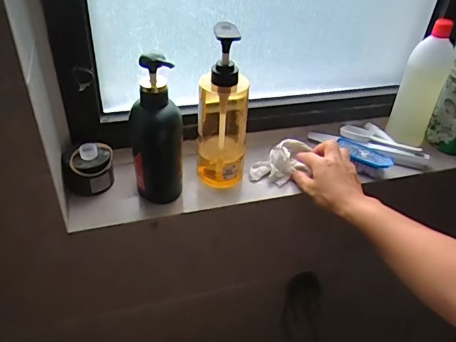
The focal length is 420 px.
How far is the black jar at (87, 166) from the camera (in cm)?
59.3
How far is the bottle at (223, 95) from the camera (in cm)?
57.9
